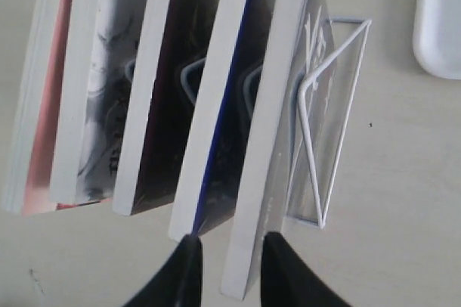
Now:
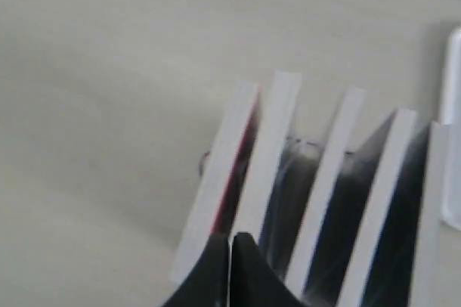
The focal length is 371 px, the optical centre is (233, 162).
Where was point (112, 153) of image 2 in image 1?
hidden
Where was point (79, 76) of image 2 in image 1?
[27, 6]
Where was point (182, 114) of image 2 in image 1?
hidden
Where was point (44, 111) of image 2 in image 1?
[6, 52]
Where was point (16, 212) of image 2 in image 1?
[6, 157]
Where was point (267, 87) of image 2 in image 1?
out of view
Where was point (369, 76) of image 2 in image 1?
out of view
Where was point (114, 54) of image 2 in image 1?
out of view
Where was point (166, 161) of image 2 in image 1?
hidden
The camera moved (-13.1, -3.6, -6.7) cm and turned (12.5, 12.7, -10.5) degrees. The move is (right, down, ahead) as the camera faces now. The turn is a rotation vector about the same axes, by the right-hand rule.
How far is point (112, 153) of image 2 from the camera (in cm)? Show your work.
Same point in image 1: hidden, so can't triangulate
Depth by eye ≈ 50.1 cm
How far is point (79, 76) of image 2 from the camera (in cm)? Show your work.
Same point in image 1: (27, 6)
Lens distortion: small
With the camera's turn undone = (27, 6) rotated by (-12.5, -12.7, 10.5) degrees = (-45, 35)
Disparity in x = -45 - 79 = -124 px
Pixels from centre = -45 - 233 = -278 px
Depth = (focal length · move right - pixels from centre · move ahead) / disparity = (371 · (-13.1) - (-278) · (-6.7)) / (-124) = (-4860.1 - 1862.6) / (-124) = -6722.7 / (-124) = 54.2 cm
